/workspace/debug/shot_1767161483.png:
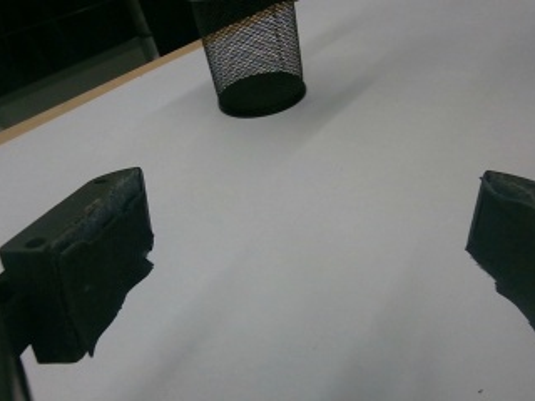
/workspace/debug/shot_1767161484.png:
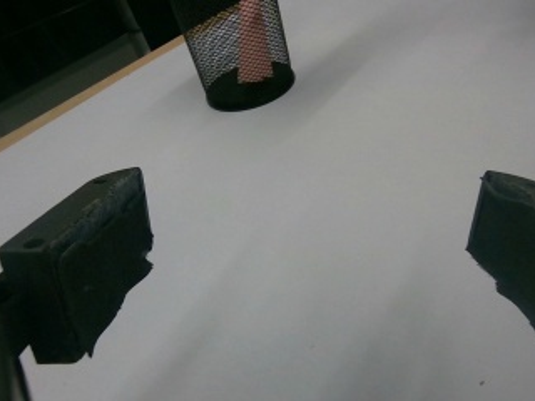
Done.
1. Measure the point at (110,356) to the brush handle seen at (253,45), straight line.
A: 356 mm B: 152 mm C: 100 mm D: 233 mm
D
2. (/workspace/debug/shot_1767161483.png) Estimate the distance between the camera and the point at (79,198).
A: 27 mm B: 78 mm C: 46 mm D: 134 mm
B
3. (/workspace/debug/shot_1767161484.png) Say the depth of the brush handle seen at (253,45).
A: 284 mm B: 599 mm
A
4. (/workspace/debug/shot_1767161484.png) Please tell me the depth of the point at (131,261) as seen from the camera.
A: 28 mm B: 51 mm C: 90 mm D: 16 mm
C
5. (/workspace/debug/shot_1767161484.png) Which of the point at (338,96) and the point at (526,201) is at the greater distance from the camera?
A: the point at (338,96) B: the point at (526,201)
A
